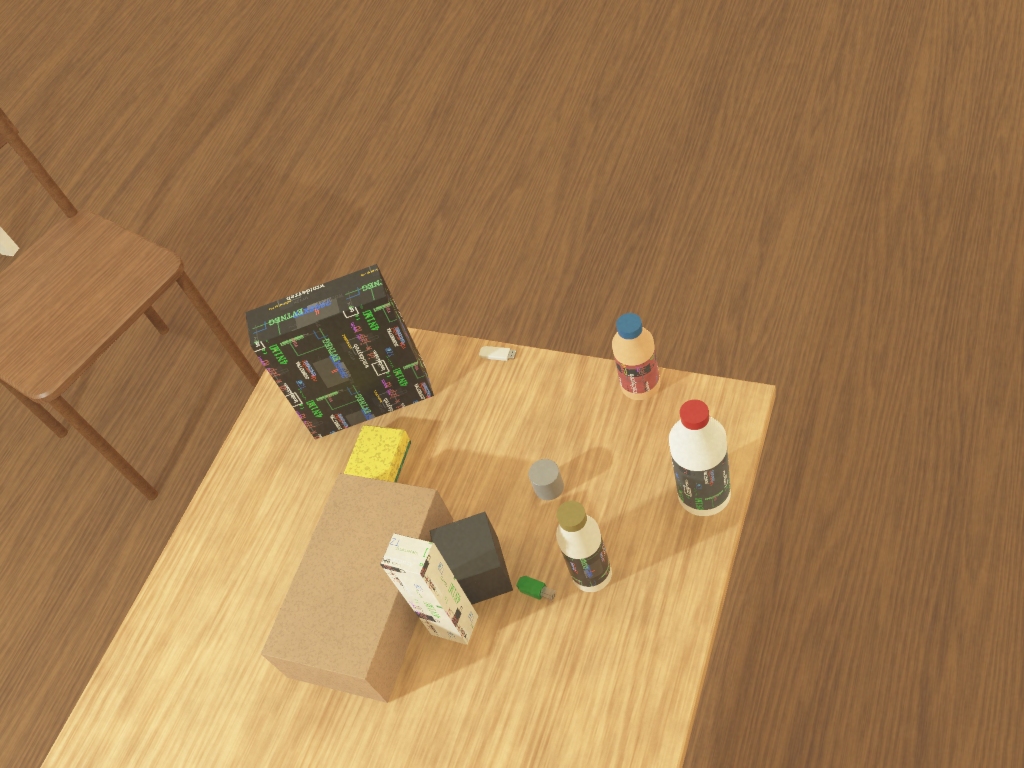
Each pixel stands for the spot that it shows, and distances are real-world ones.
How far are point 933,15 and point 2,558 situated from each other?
287.6 centimetres

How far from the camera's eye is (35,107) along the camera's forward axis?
359.7cm

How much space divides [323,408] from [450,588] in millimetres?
355

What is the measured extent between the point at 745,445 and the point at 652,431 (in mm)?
114

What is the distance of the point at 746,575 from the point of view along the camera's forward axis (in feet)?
6.690

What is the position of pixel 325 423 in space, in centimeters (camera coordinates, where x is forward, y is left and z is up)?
(134.1, 24.7, -5.2)

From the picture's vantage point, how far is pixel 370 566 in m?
1.142

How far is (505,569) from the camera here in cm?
116.6

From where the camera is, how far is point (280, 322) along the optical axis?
1206 mm

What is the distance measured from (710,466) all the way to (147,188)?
2.600 meters

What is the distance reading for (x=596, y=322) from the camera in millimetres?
2496

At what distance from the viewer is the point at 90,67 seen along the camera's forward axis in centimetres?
367.3

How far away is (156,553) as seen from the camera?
2.377 metres

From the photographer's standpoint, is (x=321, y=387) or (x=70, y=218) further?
(x=70, y=218)

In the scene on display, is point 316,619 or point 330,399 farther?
point 330,399

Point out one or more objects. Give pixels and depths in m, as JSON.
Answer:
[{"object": "bottle", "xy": [635, 358], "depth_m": 1.217}, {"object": "plug", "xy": [535, 588], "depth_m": 1.153}]

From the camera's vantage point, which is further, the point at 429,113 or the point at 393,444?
the point at 429,113

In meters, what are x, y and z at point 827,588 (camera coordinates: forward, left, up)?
(1.989, -0.619, -0.401)
